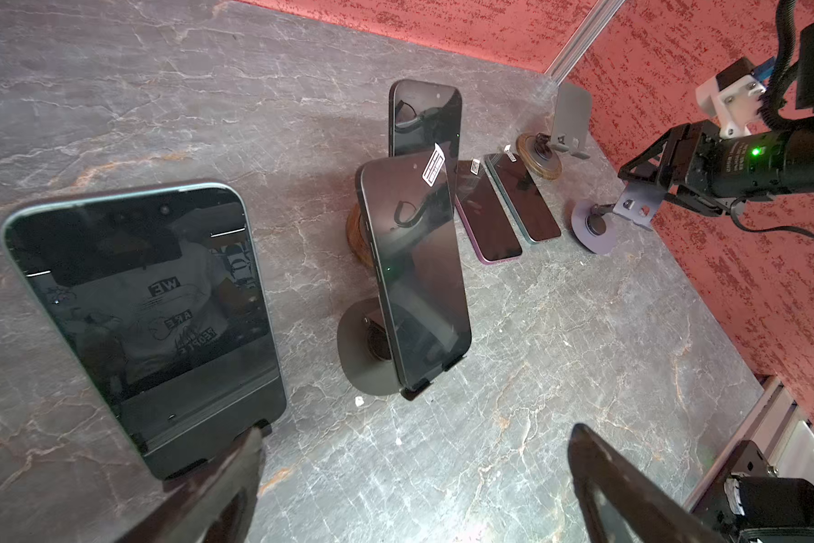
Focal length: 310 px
Query: Does the neighbour phone @ (481, 211) lie left or right of the jaws? Reply in plain English.
Result: Right.
Query: The white sticker @ (436, 160) is on the left or the right of the end effector? Reply in plain English.
Result: Hmm, right.
Query: Quick one: depth of the neighbour phone @ (481, 211)? Use meters. Roughly is fine. Reply in plain English.
Result: Depth: 0.40 meters.
